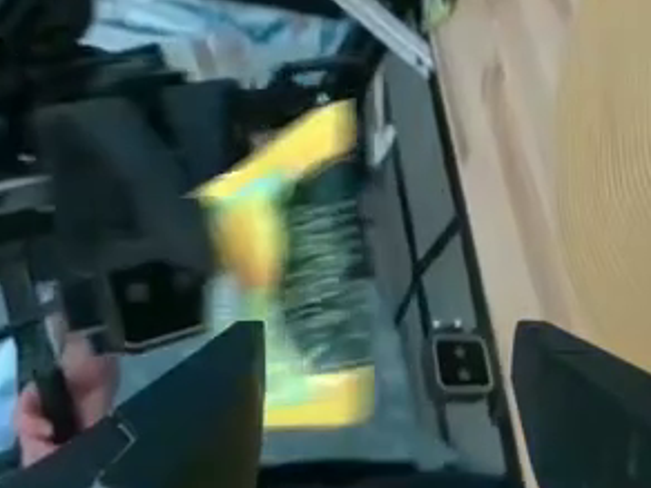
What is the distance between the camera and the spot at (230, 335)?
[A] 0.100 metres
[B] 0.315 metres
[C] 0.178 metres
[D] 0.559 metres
A
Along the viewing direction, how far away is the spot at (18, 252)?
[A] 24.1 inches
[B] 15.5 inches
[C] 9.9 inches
C
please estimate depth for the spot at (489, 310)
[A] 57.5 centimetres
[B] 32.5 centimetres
A
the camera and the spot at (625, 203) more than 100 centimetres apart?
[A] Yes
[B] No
B
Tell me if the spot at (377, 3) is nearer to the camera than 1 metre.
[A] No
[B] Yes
B
